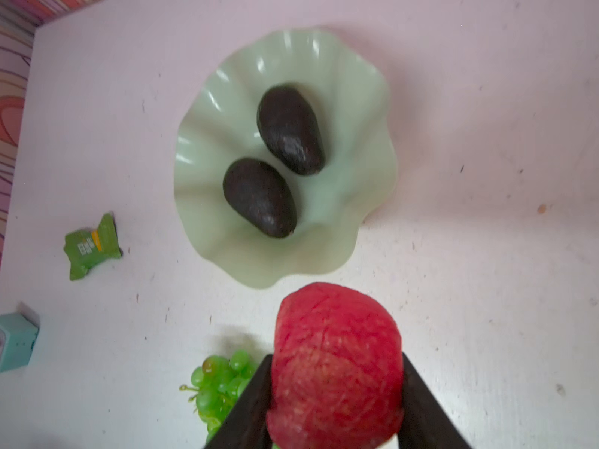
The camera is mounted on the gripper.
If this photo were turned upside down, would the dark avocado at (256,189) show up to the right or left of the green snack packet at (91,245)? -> left
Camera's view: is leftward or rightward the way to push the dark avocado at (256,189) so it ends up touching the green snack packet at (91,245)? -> leftward
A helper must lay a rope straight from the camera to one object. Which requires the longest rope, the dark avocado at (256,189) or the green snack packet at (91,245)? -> the green snack packet
